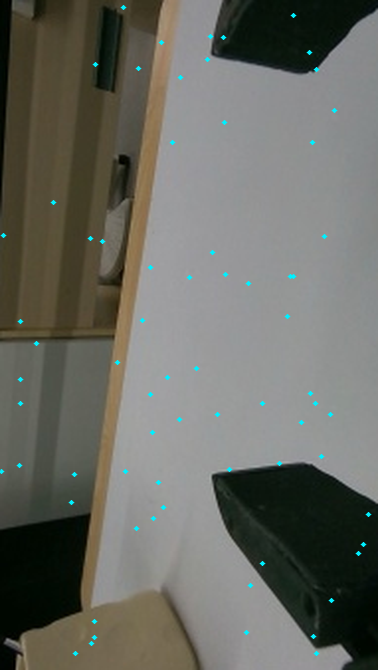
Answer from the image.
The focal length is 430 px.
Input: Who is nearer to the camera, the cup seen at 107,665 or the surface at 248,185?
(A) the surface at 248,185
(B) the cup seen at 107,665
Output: A
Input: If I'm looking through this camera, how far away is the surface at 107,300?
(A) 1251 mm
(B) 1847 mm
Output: B
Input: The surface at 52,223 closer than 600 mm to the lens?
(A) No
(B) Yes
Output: A
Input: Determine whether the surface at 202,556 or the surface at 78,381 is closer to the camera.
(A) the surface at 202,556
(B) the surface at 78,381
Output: A
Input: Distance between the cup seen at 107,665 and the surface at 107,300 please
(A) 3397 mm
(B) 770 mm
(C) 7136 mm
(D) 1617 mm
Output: D
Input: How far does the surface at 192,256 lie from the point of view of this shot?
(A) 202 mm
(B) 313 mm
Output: B
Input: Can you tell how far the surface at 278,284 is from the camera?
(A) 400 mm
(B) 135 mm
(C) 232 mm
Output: C
